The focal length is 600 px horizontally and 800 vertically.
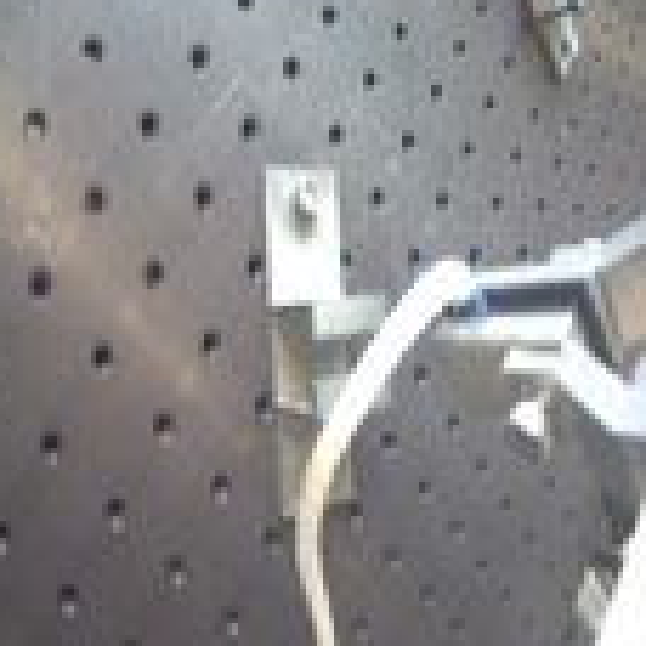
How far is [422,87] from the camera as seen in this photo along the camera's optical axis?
0.226 m

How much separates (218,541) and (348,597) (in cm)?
5.5

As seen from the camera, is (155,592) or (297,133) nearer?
(155,592)

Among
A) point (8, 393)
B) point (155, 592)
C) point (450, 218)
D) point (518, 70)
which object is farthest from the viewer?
point (518, 70)

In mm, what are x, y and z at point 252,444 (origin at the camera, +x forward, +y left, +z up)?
(185, 22, -29)

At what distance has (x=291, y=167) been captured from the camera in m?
0.193

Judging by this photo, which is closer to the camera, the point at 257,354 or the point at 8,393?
the point at 8,393

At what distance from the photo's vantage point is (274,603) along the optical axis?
18.9 cm

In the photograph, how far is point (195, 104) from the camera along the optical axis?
17.5cm

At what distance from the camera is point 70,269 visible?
6.07 inches

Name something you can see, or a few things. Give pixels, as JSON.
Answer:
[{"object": "cord", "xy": [320, 467]}]

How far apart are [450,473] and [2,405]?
0.167 m

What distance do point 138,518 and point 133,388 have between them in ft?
0.094

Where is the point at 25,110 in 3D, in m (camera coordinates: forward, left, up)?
(0.146, 0.082, 0.044)

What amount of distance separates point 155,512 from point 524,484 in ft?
0.563

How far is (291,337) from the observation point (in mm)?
189

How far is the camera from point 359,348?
20.9cm

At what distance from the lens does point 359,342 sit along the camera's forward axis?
0.209 meters
